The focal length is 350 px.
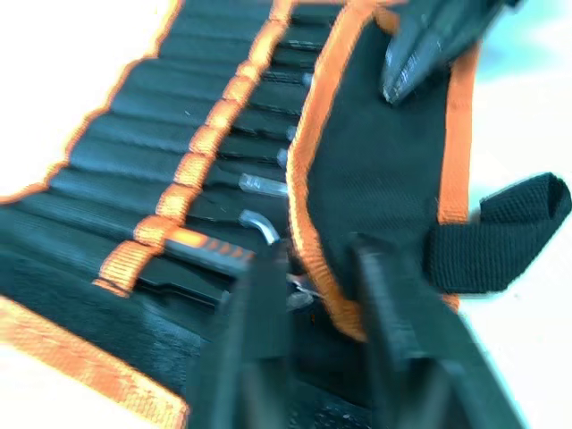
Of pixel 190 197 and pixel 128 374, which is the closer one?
pixel 128 374

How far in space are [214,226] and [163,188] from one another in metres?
0.023

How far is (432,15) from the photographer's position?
136mm

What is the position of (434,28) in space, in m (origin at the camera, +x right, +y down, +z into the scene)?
(0.057, -0.070, 0.133)

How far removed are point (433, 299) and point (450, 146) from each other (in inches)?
2.92

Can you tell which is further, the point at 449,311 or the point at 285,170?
the point at 285,170

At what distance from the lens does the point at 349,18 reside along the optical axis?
142mm

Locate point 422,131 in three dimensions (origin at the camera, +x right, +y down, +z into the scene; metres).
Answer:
(0.047, -0.027, 0.120)

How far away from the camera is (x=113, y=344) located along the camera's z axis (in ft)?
0.281

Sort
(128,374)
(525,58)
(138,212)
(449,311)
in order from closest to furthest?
1. (449,311)
2. (128,374)
3. (138,212)
4. (525,58)

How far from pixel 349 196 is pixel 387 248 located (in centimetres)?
3.3

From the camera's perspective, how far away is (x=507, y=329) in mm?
101

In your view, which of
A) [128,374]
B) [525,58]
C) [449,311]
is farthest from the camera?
[525,58]

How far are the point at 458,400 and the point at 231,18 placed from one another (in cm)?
19.7

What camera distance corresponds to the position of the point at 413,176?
0.366 ft

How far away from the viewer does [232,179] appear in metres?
0.111

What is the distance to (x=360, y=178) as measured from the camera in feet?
0.360

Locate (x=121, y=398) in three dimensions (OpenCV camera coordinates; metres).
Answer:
(-0.039, 0.044, 0.080)

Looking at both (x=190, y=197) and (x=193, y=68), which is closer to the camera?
(x=190, y=197)

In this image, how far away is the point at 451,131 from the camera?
12.1cm

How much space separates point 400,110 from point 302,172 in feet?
0.148

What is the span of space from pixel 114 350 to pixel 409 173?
0.098 meters

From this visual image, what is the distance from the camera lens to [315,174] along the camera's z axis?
10.9 cm
